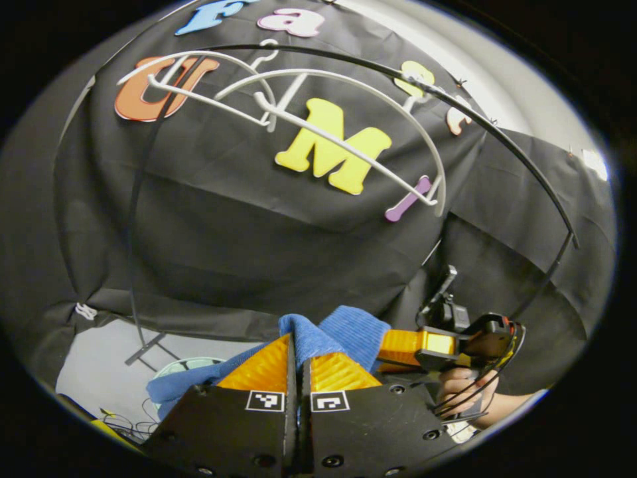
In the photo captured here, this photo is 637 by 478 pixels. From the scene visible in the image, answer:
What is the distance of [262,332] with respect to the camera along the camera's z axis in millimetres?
1004

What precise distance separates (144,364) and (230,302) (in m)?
0.56

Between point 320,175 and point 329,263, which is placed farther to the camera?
point 329,263

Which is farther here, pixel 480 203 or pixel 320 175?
pixel 480 203

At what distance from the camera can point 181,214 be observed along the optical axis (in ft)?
1.86

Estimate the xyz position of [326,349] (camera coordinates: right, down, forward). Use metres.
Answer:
(0.006, 0.075, 0.112)

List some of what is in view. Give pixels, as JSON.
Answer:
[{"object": "black rail", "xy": [475, 117]}, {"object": "blue garment", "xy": [335, 335]}]

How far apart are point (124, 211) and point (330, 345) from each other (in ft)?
2.44

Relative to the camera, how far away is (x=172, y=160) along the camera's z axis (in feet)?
1.52

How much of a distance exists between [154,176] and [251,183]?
0.31 m

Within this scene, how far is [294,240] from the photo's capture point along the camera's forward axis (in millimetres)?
762

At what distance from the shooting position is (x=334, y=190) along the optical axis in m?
0.70

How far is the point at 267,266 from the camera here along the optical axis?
79.3cm

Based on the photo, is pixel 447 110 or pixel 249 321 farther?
pixel 249 321

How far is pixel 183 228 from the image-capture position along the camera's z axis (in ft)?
1.94

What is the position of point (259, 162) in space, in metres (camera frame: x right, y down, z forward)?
(-0.168, -0.257, 0.570)

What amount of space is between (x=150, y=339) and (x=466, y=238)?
63.67 inches

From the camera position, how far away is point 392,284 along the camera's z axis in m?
1.02
